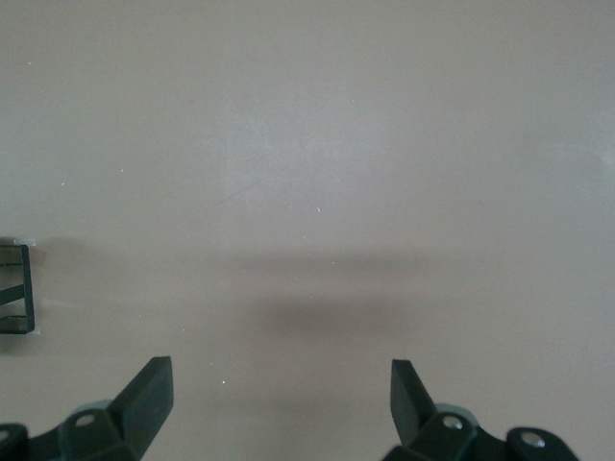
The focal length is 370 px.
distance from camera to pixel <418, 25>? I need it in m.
Around 0.508 meters.
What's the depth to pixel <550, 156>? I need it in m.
0.528 meters or so.
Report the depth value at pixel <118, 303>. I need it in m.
Roughly 0.551 meters from the viewpoint.
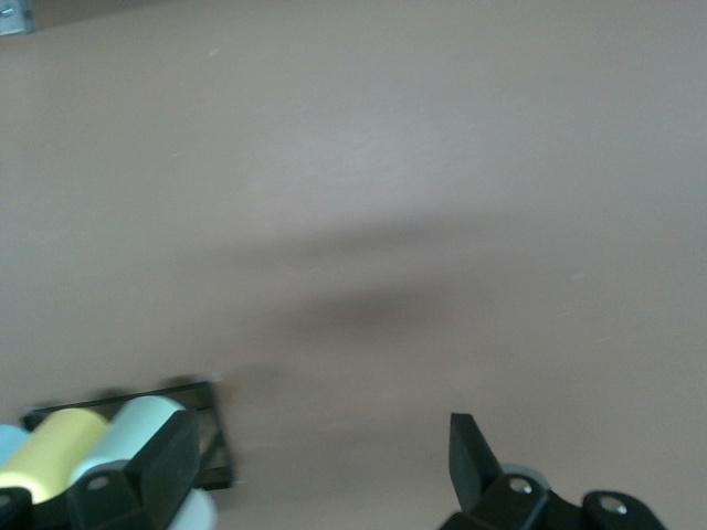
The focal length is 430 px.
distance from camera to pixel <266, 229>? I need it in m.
Around 0.463 meters.
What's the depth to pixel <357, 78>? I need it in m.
0.434 meters or so.
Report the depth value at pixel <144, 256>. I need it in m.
Roughly 0.471 meters from the viewpoint.
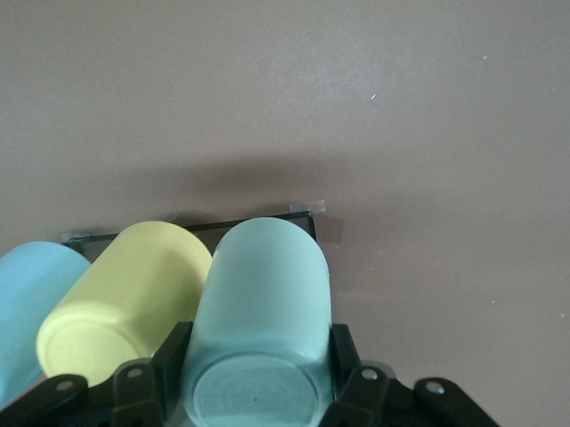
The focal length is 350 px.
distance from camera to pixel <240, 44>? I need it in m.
Around 0.266 meters.
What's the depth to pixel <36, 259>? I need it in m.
0.213 meters or so.
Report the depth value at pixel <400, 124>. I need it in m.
Roughly 0.281 meters from the viewpoint.
